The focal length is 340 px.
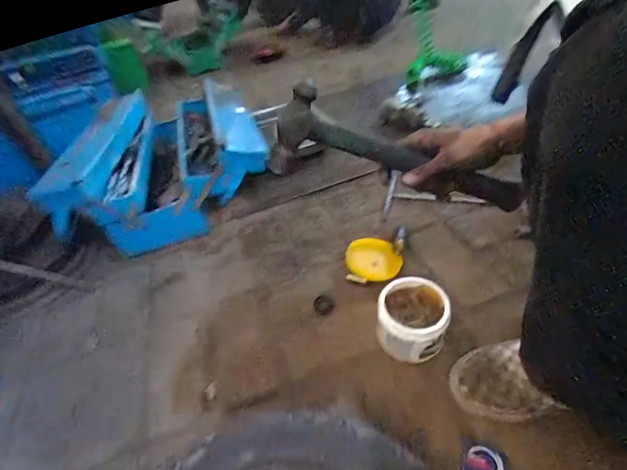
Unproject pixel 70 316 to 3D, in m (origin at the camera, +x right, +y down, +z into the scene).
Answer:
(-0.524, 0.175, 0.724)

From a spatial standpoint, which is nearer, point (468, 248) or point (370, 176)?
point (468, 248)

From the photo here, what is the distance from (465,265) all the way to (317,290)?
292 mm

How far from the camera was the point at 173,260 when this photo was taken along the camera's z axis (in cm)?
76.0

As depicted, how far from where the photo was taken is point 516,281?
605mm

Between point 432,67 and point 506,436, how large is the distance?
1.365m

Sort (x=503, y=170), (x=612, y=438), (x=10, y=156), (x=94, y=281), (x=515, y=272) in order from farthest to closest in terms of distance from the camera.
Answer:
1. (x=10, y=156)
2. (x=94, y=281)
3. (x=515, y=272)
4. (x=503, y=170)
5. (x=612, y=438)

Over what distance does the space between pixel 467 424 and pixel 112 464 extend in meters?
0.488

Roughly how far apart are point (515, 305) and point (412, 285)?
18.8 centimetres

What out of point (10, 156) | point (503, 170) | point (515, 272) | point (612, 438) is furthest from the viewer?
point (10, 156)

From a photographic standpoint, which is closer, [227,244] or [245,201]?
[227,244]

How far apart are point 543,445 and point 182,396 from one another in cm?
49.9

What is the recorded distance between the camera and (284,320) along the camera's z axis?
0.598 metres

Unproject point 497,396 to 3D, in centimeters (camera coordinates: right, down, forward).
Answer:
(23.9, 20.9, 43.6)

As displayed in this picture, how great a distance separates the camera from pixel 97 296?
728 mm

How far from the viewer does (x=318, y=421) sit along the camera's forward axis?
39.6 centimetres

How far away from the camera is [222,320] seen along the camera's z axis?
1.982 feet

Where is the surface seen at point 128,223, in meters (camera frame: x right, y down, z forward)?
(-0.405, -0.026, 0.732)

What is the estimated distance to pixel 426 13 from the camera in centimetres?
139.0

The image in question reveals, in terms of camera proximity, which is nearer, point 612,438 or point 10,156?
point 612,438

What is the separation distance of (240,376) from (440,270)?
16.07 inches

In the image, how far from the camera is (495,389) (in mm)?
438

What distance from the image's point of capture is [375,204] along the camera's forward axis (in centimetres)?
82.1
